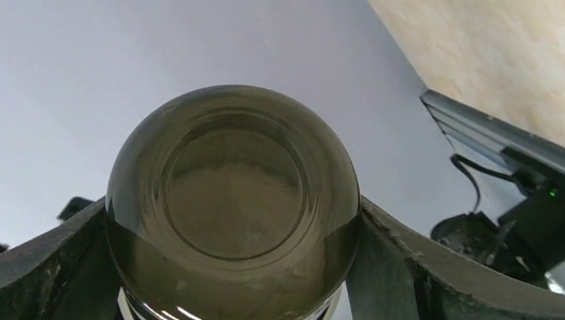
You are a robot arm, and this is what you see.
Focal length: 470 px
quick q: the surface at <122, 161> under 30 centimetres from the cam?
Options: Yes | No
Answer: Yes
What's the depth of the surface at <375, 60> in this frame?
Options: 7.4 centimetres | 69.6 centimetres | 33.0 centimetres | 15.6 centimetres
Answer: 69.6 centimetres
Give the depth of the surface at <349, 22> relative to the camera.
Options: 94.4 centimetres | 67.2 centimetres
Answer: 67.2 centimetres
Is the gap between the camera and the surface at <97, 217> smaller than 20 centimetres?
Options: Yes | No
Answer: Yes
